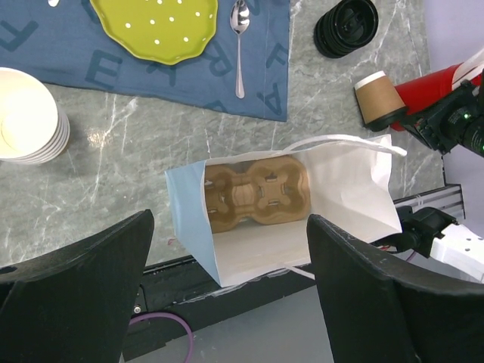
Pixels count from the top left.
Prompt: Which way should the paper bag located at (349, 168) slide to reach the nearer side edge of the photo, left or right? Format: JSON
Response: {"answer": "right"}

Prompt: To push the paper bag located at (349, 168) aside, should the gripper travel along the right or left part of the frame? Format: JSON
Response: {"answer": "right"}

